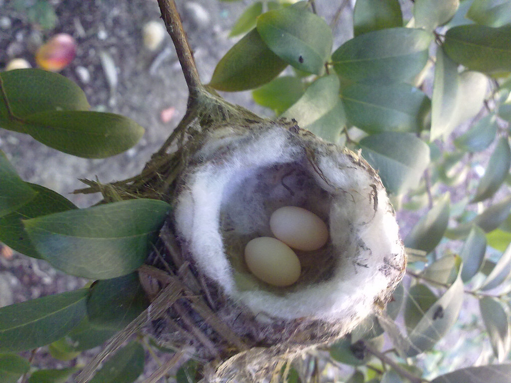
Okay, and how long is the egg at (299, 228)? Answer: 0.014 meters.
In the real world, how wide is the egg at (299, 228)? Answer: 0.009 meters.
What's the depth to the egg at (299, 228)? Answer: 0.104 meters.
